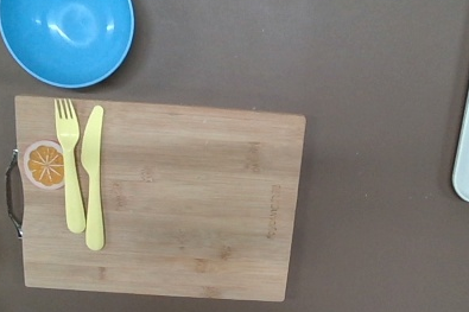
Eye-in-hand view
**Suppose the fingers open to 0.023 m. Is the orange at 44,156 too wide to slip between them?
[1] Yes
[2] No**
1

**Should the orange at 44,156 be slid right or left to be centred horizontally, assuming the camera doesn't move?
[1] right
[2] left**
1

